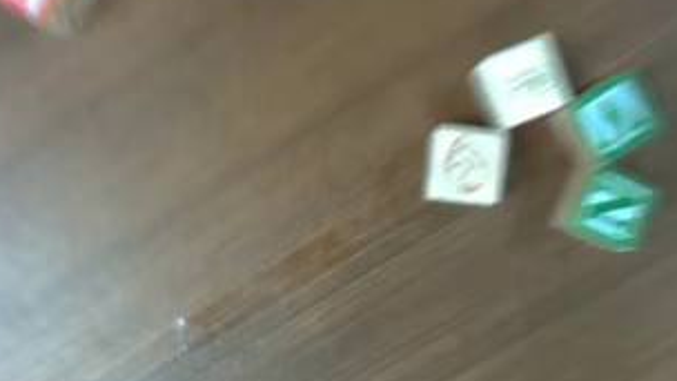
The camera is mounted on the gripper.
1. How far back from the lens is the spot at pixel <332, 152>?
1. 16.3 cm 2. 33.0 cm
2. 33.0 cm
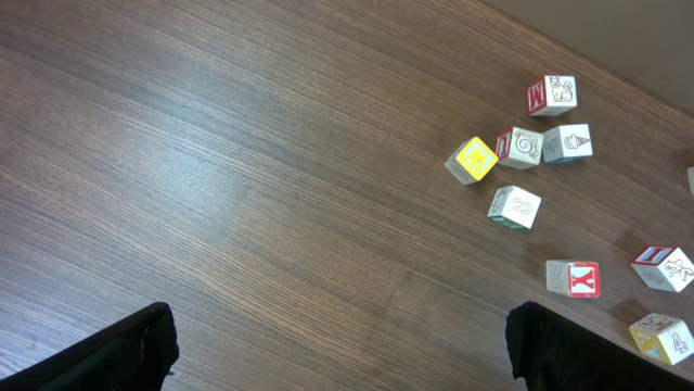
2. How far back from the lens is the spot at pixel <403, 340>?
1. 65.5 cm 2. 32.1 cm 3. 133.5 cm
2. 32.1 cm
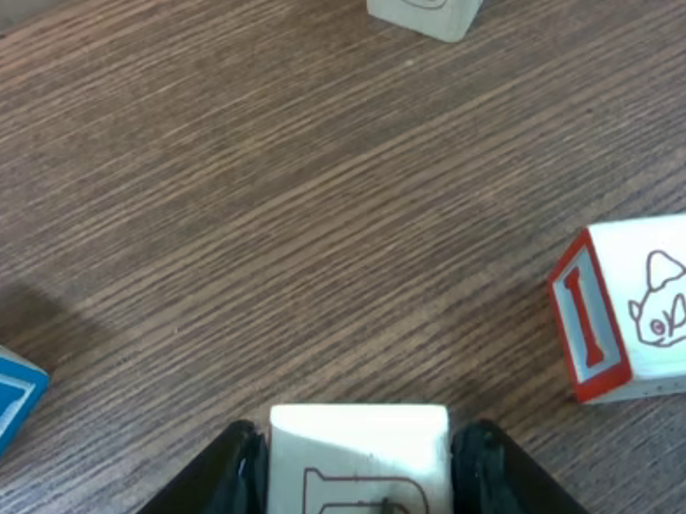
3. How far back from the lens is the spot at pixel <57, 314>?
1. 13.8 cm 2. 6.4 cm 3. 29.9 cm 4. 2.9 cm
1. 13.8 cm
